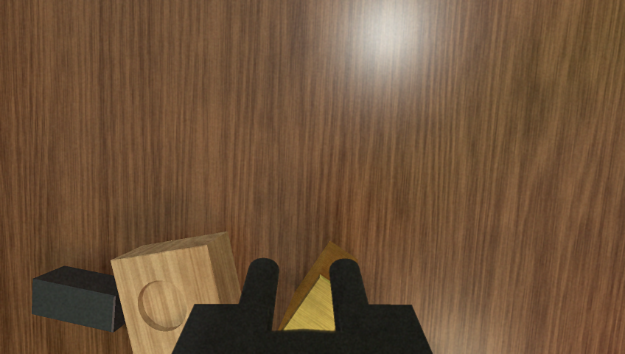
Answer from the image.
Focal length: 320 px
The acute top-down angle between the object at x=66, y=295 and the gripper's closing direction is 7 degrees.
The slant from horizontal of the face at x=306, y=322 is 0 degrees.
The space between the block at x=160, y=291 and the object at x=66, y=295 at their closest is 0.7 cm.
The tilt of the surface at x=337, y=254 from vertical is 0 degrees.
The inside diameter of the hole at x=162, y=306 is 2.9 cm.
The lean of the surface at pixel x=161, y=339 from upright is 90 degrees.
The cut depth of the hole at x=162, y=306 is 0.4 cm.
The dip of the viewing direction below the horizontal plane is 80 degrees.
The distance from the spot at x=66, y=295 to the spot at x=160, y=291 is 6.2 cm.
